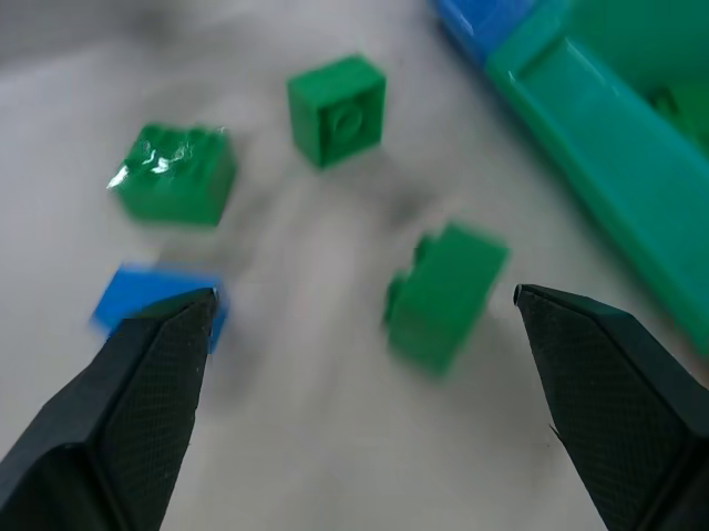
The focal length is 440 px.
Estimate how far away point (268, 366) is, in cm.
14.2
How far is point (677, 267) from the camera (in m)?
0.129
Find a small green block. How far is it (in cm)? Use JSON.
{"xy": [434, 306], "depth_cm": 12.0}
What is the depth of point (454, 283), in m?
0.123
